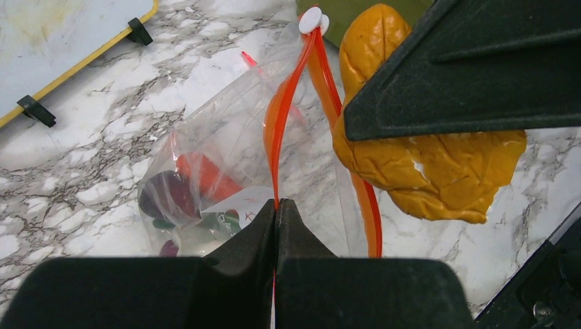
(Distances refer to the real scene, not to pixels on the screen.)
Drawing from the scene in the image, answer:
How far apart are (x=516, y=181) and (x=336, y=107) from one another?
433 millimetres

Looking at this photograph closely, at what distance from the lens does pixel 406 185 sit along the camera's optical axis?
0.110m

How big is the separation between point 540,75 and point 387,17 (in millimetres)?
48

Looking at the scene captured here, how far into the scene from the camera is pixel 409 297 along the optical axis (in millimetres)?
31

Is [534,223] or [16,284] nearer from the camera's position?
[16,284]

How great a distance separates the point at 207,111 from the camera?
1.227 feet

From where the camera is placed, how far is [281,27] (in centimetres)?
44.9

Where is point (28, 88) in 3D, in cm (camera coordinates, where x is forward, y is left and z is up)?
(30.4, 27.4, 8.3)

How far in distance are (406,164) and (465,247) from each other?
363 millimetres

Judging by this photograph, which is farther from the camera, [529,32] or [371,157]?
[371,157]

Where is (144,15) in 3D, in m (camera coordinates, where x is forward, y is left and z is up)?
(0.366, 0.185, 0.190)

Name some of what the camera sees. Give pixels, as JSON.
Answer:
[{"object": "red-orange zipper", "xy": [277, 131]}]

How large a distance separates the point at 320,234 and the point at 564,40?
1.005 ft

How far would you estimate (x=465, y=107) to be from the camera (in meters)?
0.090

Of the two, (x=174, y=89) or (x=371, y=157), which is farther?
(x=174, y=89)

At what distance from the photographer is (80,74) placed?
35.6 cm

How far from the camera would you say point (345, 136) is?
0.115 metres

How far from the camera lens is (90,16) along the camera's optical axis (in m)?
0.329
